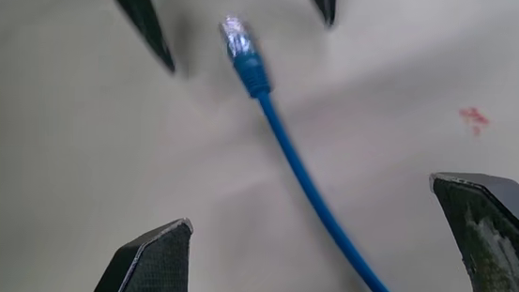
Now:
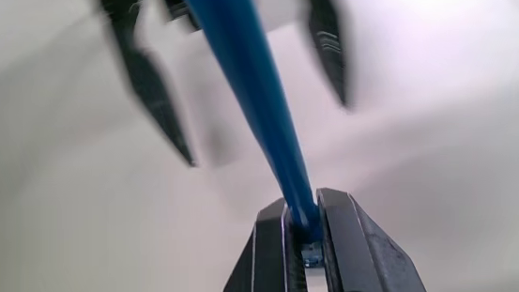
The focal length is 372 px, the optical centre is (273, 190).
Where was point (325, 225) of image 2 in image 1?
on the gripper
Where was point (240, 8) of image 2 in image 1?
out of view
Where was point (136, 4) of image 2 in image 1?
out of view
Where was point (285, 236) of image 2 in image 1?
on the gripper
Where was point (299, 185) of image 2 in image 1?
on the gripper
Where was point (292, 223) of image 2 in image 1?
on the gripper
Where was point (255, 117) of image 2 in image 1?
on the gripper
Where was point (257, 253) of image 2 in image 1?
on the gripper
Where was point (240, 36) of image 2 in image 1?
on the gripper
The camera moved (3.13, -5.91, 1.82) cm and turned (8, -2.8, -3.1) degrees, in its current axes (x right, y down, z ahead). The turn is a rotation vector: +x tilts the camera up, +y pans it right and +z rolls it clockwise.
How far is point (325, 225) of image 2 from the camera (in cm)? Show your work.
Same point in image 1: it moves with the camera, so can't triangulate
Depth ≈ 7.9 cm
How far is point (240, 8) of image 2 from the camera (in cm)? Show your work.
Same point in image 1: out of view, so can't triangulate
Depth ≈ 4.9 cm
